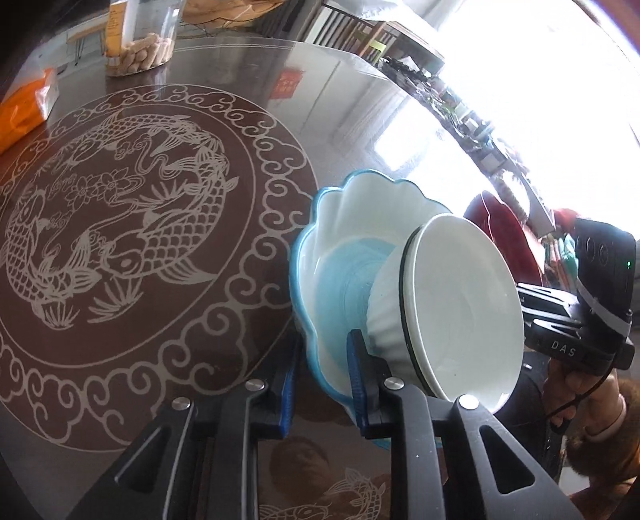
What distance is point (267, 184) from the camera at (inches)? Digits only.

7.0

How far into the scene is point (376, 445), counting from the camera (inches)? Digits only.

5.3

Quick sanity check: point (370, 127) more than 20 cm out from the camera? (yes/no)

Yes.

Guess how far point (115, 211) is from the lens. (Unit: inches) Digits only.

4.6

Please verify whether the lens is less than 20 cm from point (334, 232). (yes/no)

Yes.

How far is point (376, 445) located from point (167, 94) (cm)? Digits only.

37.1

